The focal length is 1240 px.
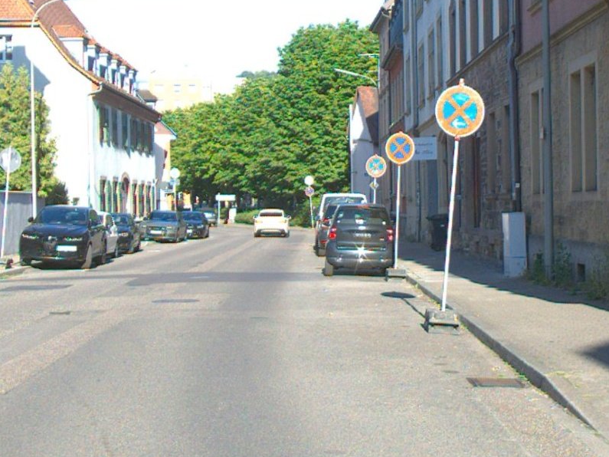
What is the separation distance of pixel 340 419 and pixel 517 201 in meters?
16.3

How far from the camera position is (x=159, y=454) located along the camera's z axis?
28.2 feet

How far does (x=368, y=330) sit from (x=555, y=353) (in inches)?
144

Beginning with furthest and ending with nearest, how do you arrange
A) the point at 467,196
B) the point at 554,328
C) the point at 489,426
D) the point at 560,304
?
the point at 467,196, the point at 560,304, the point at 554,328, the point at 489,426

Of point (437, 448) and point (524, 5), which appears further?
point (524, 5)

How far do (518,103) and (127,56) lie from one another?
48.9 m

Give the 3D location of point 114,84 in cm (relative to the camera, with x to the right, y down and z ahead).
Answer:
(-936, -673, 6074)

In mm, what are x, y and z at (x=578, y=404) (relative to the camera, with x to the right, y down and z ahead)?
(2169, 1323, 9795)

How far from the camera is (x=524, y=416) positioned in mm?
9819

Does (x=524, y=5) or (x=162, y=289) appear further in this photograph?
(x=524, y=5)

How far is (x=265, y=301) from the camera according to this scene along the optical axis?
20046mm

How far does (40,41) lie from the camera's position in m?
56.7

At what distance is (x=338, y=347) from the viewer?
46.3 feet

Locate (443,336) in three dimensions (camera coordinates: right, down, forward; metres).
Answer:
(1.69, 1.25, 15.03)

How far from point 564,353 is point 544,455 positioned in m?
4.26

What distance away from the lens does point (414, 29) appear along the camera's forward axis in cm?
4760

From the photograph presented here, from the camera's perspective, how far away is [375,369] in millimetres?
12408

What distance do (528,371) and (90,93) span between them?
4736 centimetres

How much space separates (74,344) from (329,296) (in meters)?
6.87

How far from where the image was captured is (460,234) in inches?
1451

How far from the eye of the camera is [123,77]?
7115cm

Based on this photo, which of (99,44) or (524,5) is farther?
(99,44)

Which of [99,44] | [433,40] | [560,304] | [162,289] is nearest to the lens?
[560,304]
